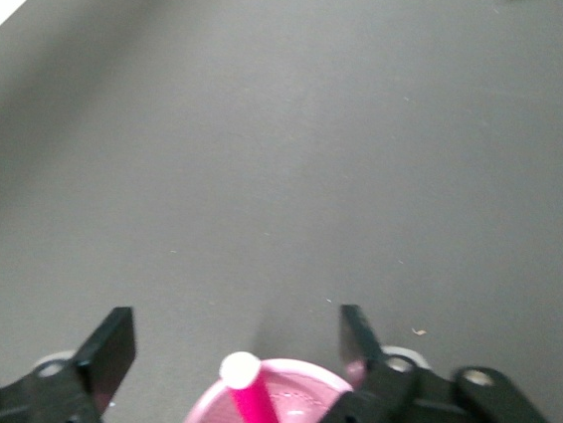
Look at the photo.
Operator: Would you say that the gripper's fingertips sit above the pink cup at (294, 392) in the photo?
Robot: yes
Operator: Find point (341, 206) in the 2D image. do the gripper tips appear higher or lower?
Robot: lower
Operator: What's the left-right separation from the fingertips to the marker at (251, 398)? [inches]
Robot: right: 0.2 inches
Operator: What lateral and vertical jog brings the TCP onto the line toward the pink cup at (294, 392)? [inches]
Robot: right: 1.0 inches, then down: 1.4 inches
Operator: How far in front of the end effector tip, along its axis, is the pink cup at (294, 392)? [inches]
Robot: 0.6 inches
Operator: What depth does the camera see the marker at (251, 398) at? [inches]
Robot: 6.3 inches
